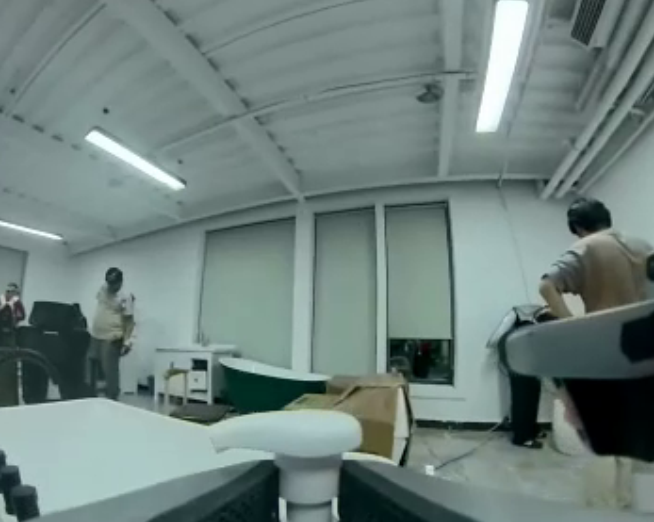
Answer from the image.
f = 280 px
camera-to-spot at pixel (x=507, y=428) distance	8 feet.
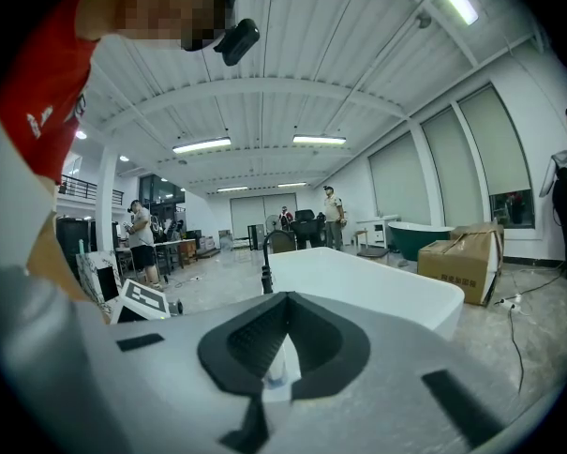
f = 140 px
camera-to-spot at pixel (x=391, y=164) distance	9 feet.
